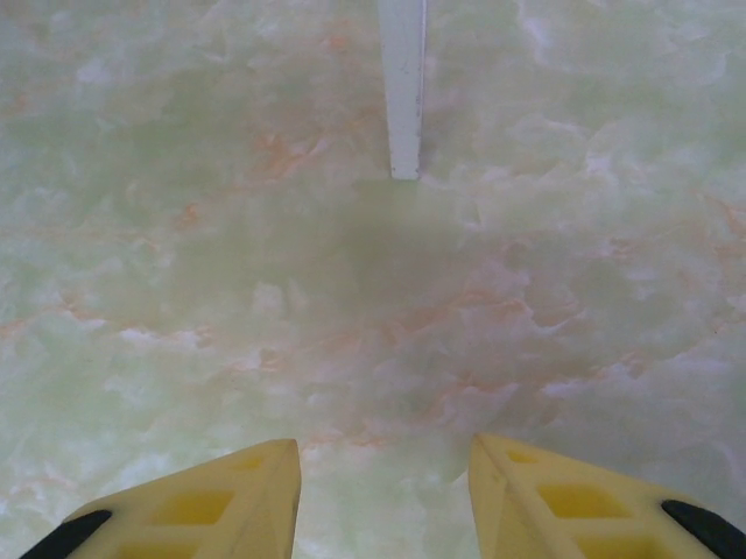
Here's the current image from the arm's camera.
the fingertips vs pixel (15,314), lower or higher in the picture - lower
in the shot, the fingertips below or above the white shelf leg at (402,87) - below
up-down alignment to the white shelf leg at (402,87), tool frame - up by 2.7in
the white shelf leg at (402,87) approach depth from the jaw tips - 3.5in
